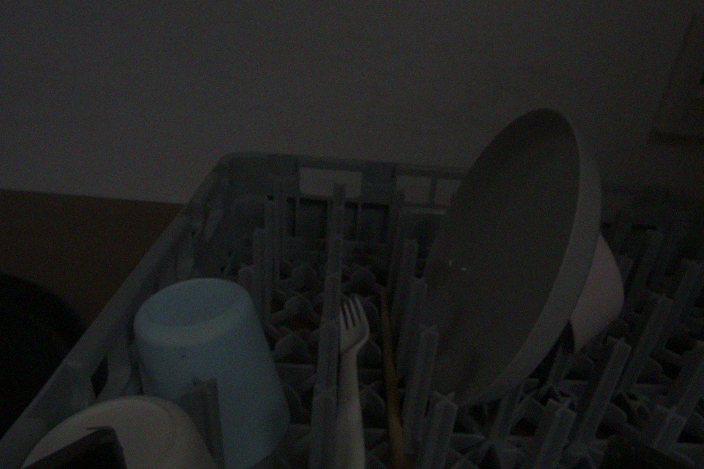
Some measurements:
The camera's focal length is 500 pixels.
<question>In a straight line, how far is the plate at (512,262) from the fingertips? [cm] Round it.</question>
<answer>25</answer>
